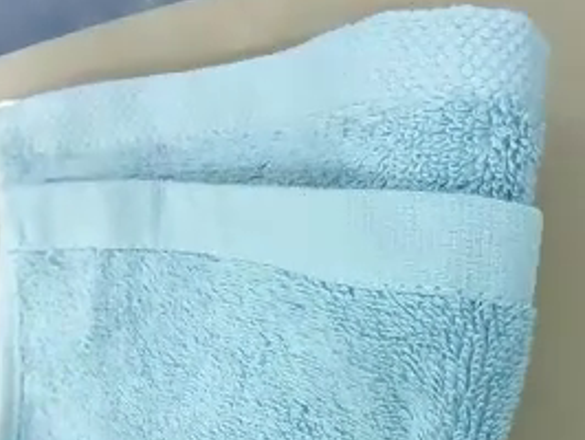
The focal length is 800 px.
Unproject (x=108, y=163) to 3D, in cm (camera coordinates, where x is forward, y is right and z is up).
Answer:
(21.4, -5.0, 1.6)

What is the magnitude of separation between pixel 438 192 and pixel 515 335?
0.04 m

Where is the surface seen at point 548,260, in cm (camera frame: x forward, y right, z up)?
(19.7, 6.5, -1.0)

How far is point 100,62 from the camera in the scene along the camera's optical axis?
24.6 centimetres

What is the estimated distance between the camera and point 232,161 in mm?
197

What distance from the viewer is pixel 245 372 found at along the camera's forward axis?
0.18 metres

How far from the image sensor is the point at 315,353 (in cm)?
17.5

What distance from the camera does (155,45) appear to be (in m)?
0.24

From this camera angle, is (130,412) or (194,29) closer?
(130,412)

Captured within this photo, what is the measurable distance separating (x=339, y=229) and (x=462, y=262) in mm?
33

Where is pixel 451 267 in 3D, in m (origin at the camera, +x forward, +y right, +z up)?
(0.151, 0.030, -0.009)

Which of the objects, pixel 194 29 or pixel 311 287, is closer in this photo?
pixel 311 287

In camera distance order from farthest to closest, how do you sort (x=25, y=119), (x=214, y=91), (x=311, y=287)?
(x=25, y=119)
(x=214, y=91)
(x=311, y=287)

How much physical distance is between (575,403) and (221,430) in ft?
0.29

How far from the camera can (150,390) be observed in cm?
19.5

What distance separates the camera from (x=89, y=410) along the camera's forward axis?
0.20 m

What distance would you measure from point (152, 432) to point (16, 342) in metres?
0.05

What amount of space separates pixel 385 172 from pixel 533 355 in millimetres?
66

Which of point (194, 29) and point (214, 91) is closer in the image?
point (214, 91)

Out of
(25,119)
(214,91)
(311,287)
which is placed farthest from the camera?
(25,119)

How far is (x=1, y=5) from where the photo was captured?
4.606 ft

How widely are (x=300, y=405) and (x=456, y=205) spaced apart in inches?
2.28

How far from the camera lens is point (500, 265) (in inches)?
5.66
